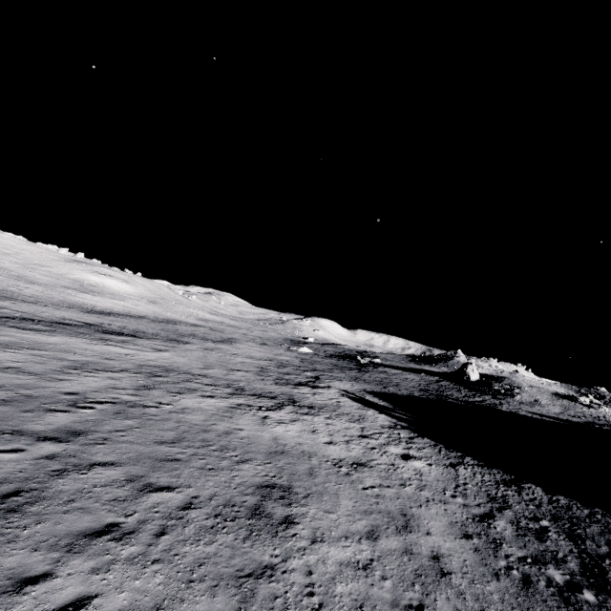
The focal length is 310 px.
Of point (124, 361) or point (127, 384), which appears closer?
point (127, 384)

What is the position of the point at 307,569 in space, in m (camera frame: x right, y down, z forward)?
(0.07, 7.20, 8.34)

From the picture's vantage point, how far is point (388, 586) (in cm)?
847

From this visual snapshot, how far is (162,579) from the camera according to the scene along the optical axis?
6.95 metres

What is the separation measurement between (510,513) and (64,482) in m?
18.4

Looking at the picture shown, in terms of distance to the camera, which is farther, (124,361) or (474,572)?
(124,361)

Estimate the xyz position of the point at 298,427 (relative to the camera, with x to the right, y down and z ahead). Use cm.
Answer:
(-46, 781, 1959)

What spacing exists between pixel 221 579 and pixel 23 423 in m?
10.0

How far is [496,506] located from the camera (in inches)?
590

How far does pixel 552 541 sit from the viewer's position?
12805mm

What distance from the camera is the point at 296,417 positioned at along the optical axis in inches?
845

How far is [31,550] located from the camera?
6.80m

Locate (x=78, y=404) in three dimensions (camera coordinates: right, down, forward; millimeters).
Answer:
(-10820, 4715, 14578)

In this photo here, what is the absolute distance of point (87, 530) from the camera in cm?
771

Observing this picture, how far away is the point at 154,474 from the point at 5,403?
7820 millimetres

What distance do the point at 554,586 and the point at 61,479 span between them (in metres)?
16.2

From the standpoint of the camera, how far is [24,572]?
6301 millimetres

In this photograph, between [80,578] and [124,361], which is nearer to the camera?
[80,578]

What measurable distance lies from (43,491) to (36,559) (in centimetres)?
254

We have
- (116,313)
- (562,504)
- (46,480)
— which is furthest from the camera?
(116,313)

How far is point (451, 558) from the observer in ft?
34.1

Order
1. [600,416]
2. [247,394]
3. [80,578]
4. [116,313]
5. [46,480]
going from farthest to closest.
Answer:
[116,313]
[600,416]
[247,394]
[46,480]
[80,578]

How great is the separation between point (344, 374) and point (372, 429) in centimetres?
2515
